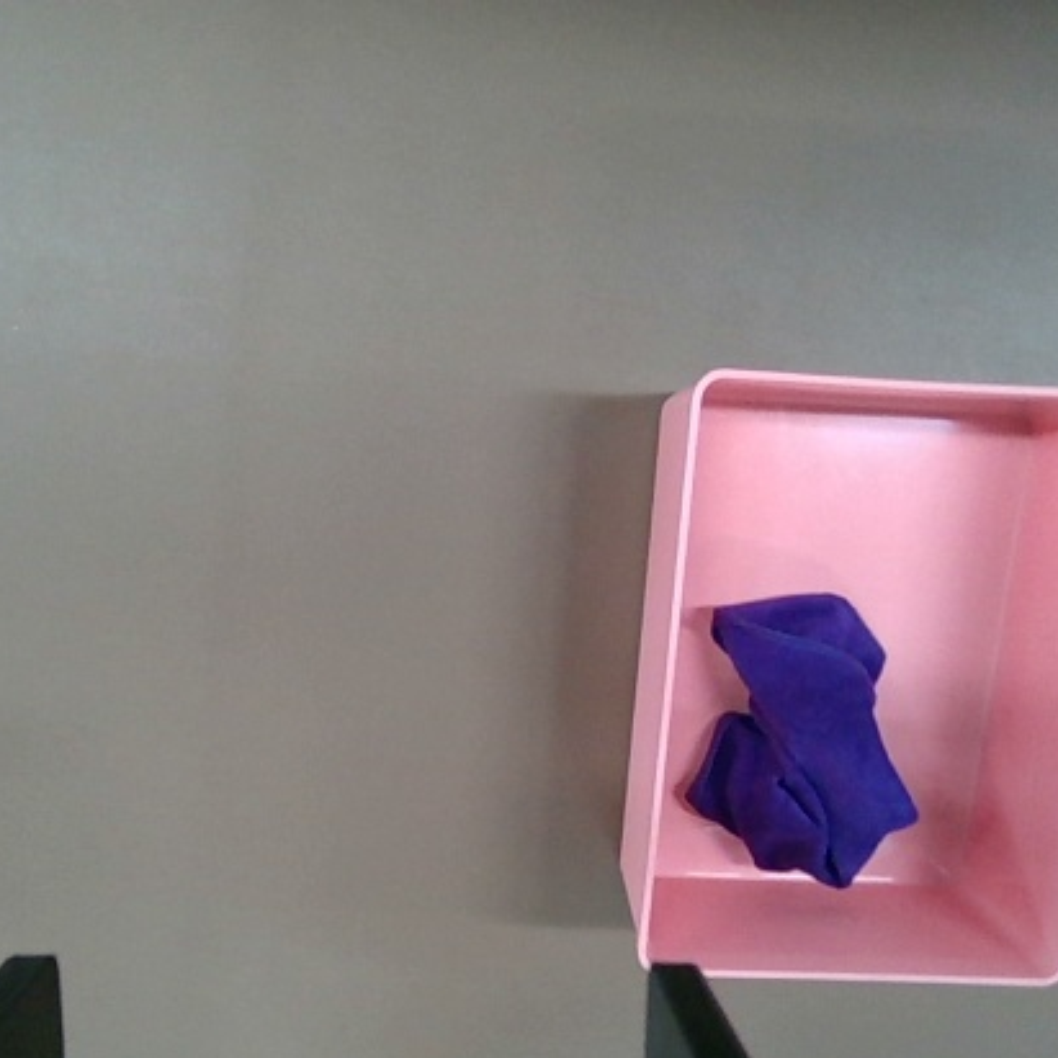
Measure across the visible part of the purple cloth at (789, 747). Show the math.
Physical size: about 16.4 cm
Edge pixels: (759, 601), (817, 878)
Size in pixels = sqrt((817 - 759)^2 + (878 - 601)^2) = 283 px
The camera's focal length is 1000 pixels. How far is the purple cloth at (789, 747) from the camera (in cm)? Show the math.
Depth = focal length * physical size / size in pixels = 1000 * 16.4 / 283 = 58.0 cm
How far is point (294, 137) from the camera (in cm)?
54.0
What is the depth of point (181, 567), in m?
0.586
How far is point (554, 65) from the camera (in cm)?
53.4
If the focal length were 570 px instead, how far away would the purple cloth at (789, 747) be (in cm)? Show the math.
Depth = focal length * physical size / size in pixels = 570 * 16.4 / 283 = 33.0 cm
